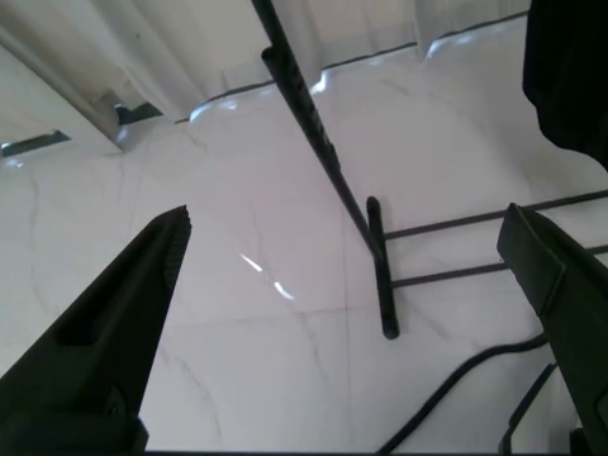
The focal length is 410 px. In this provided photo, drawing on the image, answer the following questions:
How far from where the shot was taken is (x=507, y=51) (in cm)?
131.2

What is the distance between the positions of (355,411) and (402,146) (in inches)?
30.89

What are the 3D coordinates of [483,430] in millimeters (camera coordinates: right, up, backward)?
(398, -448, -893)

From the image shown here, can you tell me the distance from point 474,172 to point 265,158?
0.687 m

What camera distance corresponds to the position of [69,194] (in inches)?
67.08

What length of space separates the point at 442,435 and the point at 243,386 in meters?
0.518

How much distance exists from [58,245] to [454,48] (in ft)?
5.312

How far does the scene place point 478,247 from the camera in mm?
1073

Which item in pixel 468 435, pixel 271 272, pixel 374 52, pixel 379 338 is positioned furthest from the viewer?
pixel 374 52

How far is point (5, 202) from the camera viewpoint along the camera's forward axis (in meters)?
1.821

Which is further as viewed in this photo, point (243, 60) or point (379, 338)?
point (243, 60)

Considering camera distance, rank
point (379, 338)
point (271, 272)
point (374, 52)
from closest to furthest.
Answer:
point (379, 338) → point (271, 272) → point (374, 52)

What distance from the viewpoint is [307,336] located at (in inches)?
44.20

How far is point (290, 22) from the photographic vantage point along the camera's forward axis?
131.2cm

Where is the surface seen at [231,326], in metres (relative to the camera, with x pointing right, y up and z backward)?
(-0.210, -0.289, -1.211)

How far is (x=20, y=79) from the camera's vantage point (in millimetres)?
1384

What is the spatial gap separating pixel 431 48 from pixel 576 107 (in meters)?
0.886

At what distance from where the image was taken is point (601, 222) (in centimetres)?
99.9

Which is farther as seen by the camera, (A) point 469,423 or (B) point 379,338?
(B) point 379,338

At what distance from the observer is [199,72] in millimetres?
1554

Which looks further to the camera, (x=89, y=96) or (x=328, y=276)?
(x=89, y=96)

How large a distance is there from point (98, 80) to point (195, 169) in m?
0.518

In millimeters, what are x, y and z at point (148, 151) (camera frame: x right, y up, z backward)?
(-616, 305, -1659)
